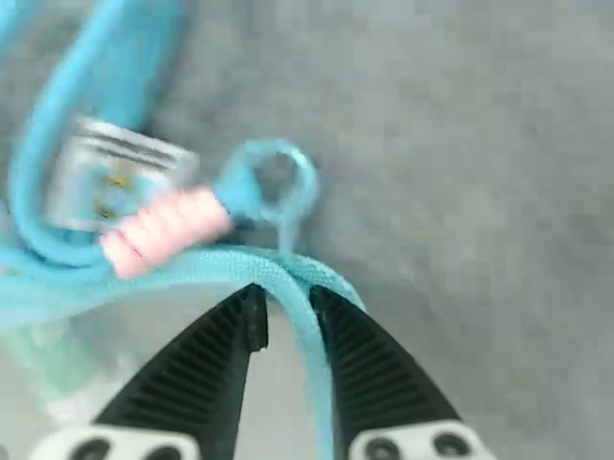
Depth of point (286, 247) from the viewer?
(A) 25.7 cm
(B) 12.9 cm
(B)

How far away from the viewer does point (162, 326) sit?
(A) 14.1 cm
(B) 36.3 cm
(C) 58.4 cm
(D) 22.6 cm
(A)

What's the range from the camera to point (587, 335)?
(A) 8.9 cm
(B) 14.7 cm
(B)

